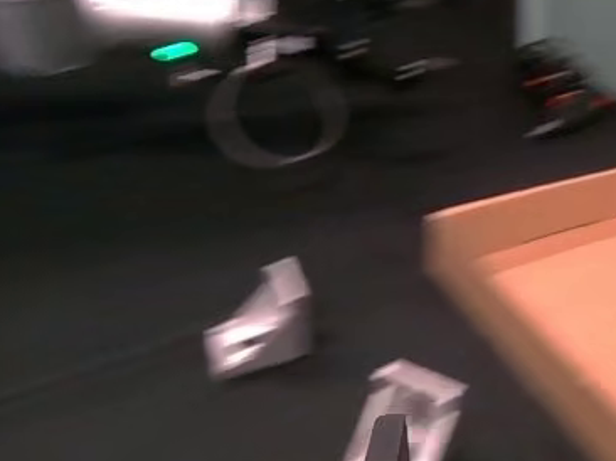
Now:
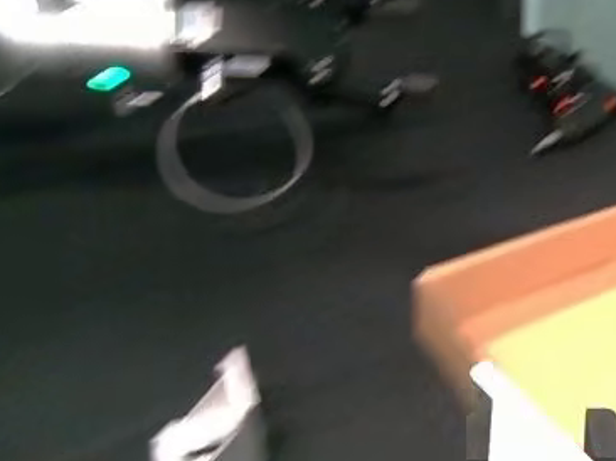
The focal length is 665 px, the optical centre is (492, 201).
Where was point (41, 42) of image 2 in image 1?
[124, 16]
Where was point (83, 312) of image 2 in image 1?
[147, 243]
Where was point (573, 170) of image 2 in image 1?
[567, 153]
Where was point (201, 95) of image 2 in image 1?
[254, 65]
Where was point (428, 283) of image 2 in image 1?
[445, 217]
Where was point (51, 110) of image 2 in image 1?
[107, 94]
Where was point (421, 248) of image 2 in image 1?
[434, 206]
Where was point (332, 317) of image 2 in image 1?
[359, 253]
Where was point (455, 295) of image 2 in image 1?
[468, 231]
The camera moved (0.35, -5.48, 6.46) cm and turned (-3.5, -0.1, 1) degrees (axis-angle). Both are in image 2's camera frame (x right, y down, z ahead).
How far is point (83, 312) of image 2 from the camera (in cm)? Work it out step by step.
Same point in image 1: (147, 243)
Lens distortion: small
Corrected for the turn = (147, 243) rotated by (3.5, 0.1, -1) degrees = (150, 208)
Shift in y = 208 - 312 = -104 px
Pixels from centre = 208 - 201 = 7 px
Depth = (focal length · move down - pixels from centre · move ahead) / shift = (665 · (-5.48) - 7 · 6.46) / (-104) = (-3644.2 - 45.22) / (-104) = -3689.42 / (-104) = 35.5 cm
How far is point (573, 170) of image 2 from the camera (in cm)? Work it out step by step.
Same point in image 1: (567, 153)
Lens distortion: small
Corrected for the turn = (567, 153) rotated by (3.5, 0.1, -1) degrees = (567, 111)
Shift in y = 111 - 170 = -59 px
Pixels from centre = 111 - 201 = -90 px
Depth = (focal length · move down - pixels from centre · move ahead) / shift = (665 · (-5.48) - (-90) · 6.46) / (-59) = (-3644.2 - (-581.4)) / (-59) = -3062.8 / (-59) = 51.9 cm
